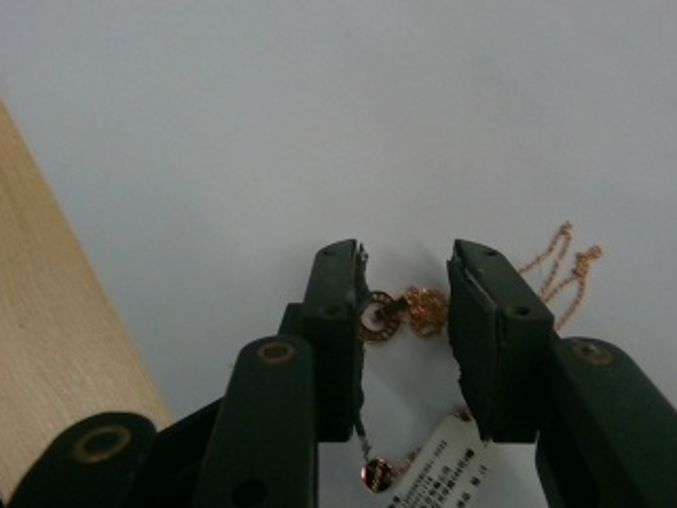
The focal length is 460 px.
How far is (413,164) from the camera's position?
0.126 m

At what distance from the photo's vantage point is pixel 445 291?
0.116m

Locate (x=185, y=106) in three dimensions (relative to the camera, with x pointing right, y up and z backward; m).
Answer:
(-0.045, 0.043, -0.137)

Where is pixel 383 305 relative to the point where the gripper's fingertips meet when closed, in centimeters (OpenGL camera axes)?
(-0.4, -0.7, -0.4)

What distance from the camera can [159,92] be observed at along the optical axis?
139mm

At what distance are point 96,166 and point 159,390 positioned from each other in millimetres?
66

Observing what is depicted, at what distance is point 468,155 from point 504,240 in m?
0.026

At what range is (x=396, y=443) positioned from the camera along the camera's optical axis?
108 mm

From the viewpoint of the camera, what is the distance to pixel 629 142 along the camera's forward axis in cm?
12.3

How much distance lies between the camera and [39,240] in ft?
0.454

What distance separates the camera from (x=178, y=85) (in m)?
0.139

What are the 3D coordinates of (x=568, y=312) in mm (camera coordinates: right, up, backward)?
(58, -15, -112)

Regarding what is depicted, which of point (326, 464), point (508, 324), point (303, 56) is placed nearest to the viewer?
point (508, 324)

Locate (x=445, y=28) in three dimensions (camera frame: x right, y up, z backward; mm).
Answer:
(33, 68, -137)

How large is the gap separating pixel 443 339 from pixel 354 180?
0.048 metres

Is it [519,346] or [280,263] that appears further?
[280,263]

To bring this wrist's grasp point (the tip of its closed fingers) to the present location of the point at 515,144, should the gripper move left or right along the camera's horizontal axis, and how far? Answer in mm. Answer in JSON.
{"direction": "right", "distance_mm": 33}

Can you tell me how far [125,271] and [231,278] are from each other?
29mm

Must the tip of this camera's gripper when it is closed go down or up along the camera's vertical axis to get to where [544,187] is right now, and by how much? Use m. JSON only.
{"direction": "up", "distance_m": 0.025}

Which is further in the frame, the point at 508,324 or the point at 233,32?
the point at 233,32

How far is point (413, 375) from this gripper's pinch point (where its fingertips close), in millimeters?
24

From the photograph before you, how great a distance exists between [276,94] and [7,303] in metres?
0.096

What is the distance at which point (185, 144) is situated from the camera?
134mm

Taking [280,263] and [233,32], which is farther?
[233,32]

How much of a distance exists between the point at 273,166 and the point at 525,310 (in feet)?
0.269

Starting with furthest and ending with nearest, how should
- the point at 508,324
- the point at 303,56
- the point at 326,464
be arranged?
the point at 303,56 → the point at 326,464 → the point at 508,324

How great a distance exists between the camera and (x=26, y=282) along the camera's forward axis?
0.135m
